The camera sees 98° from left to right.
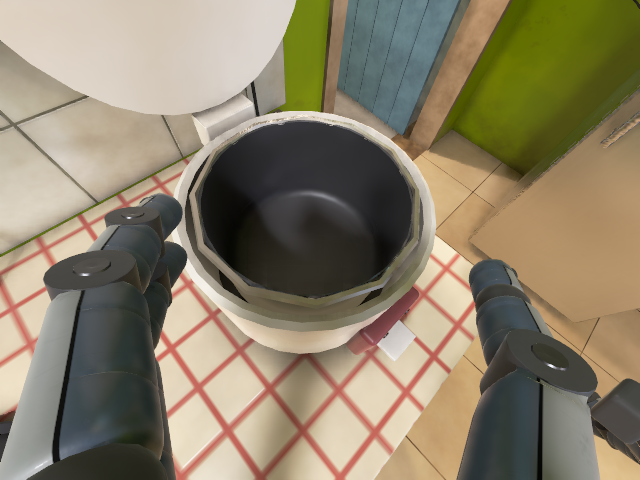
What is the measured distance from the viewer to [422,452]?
98.3 cm

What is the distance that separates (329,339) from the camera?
260 mm

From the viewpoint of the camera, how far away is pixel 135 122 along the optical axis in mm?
401

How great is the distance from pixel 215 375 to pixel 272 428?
0.301 ft

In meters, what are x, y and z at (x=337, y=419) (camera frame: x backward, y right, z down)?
(-0.331, 0.021, 0.212)

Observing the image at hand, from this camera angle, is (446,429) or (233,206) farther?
(446,429)

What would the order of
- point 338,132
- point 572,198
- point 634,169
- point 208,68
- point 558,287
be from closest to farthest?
point 208,68 < point 338,132 < point 634,169 < point 572,198 < point 558,287

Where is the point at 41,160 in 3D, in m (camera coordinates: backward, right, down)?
(-0.352, -0.350, -0.100)

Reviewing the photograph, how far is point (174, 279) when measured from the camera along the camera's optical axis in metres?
0.117

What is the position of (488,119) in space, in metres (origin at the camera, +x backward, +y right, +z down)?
(-1.604, 0.966, -0.691)

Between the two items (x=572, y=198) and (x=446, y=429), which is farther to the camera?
(x=446, y=429)

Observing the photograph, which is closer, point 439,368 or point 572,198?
point 439,368

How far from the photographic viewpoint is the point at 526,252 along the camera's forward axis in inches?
45.69

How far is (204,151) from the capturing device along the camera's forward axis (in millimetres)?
284

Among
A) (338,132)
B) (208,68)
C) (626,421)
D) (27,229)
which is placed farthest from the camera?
(27,229)

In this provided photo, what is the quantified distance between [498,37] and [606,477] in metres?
1.774

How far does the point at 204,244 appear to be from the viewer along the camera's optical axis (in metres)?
0.231

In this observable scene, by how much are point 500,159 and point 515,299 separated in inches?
77.20

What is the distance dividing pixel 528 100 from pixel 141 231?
186.5 centimetres

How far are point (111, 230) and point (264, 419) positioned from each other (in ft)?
1.052

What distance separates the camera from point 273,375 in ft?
1.141

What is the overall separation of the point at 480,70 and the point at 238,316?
1.711 metres

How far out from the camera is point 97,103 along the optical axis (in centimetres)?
35.3
